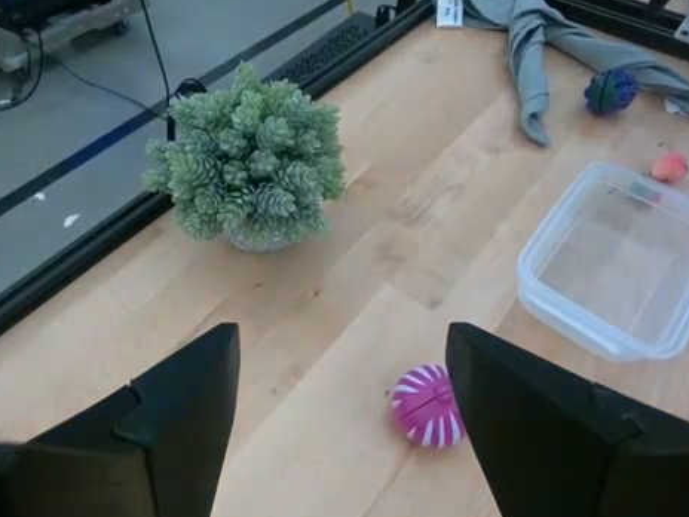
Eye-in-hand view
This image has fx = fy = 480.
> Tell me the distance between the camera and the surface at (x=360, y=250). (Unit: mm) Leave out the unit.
434
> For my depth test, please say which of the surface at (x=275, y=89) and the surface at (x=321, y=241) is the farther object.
surface at (x=321, y=241)
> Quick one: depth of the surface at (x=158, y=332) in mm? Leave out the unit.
370
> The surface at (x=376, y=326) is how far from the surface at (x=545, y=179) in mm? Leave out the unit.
250
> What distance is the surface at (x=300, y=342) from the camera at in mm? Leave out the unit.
375
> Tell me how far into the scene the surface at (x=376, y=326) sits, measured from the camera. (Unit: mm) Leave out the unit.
390
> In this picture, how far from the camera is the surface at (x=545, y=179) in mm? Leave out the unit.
504
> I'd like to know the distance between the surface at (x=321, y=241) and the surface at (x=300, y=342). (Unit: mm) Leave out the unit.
102
